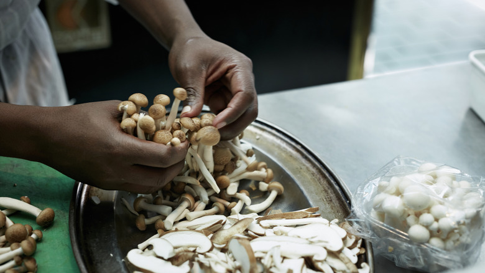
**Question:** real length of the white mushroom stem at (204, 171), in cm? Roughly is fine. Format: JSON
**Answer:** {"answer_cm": 6}

